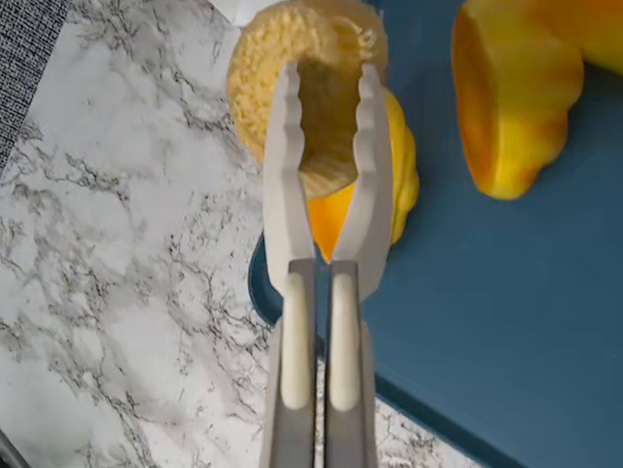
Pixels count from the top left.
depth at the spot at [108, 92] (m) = 0.543
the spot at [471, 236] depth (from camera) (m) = 0.334
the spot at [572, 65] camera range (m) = 0.285
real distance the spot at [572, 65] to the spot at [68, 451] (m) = 0.442
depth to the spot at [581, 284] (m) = 0.298
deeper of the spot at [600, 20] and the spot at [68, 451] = spot at [68, 451]
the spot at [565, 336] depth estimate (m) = 0.295
